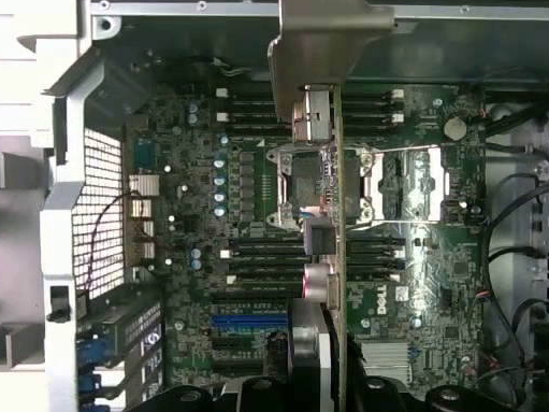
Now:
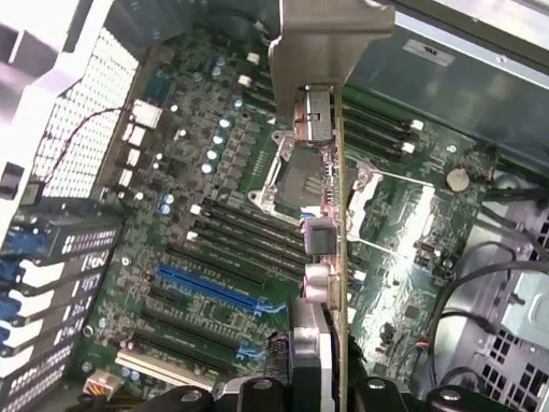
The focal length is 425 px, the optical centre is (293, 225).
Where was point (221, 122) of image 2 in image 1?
[215, 163]
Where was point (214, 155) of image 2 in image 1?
[221, 196]
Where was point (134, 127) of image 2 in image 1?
[139, 201]
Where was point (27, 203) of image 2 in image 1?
[81, 316]
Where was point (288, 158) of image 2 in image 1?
[290, 172]
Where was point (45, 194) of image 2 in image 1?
[90, 299]
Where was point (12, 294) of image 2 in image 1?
[97, 401]
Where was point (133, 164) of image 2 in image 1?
[151, 234]
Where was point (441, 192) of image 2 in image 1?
[443, 146]
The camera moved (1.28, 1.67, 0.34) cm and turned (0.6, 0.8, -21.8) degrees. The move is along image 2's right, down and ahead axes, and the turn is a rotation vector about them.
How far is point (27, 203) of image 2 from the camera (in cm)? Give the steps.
In image 1: (81, 316)
Lens distortion: small
With the camera's turn undone = (81, 316) rotated by (-0.6, -0.8, 21.8) degrees = (54, 234)
Parallax in y = 234 - 203 = 31 px
Pixels from centre = 234 - 225 = 9 px
Depth = (focal length · move down - pixels from centre · move ahead) / parallax = (425 · 1.67 - 9 · 0.34) / 31 = (709.75 - 3.06) / 31 = 706.69 / 31 = 22.8 cm
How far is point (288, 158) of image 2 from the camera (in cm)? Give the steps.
In image 1: (290, 172)
Lens distortion: small
With the camera's turn undone = (290, 172) rotated by (-0.6, -0.8, 21.8) degrees = (303, 178)
Parallax in y = 178 - 158 = 20 px
Pixels from centre = 178 - 225 = -47 px
Depth = (focal length · move down - pixels from centre · move ahead) / parallax = (425 · 1.67 - (-47) · 0.34) / 20 = (709.75 - (-15.98)) / 20 = 725.73 / 20 = 36.3 cm
